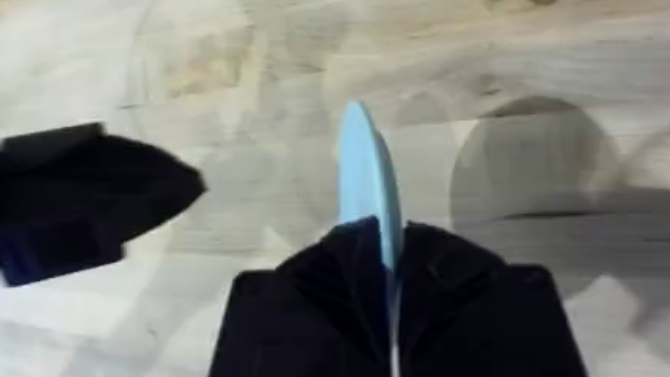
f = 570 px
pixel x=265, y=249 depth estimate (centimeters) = 45
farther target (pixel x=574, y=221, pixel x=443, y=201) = pixel x=443, y=201
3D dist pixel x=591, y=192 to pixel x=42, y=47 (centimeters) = 59
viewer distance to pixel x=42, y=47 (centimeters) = 64
